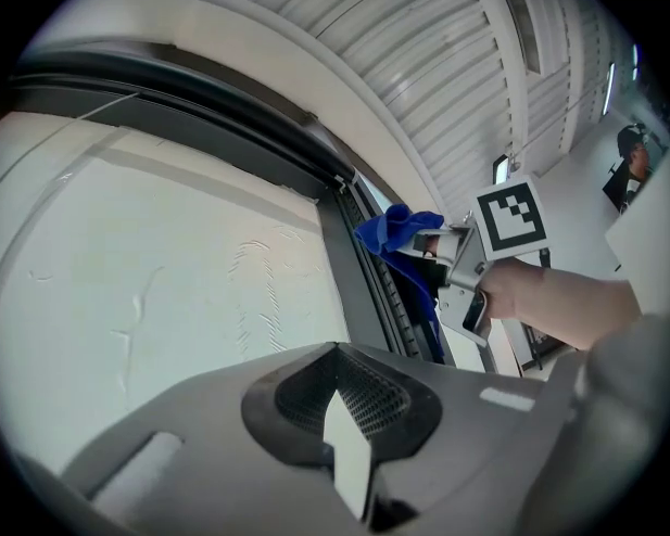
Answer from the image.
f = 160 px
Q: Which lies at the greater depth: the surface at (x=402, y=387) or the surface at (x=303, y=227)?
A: The surface at (x=303, y=227).
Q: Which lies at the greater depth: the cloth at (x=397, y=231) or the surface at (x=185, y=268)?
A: The cloth at (x=397, y=231).
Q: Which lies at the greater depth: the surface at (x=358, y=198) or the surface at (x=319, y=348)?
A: The surface at (x=358, y=198).
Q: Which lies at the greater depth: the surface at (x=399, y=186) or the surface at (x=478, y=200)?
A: The surface at (x=399, y=186).
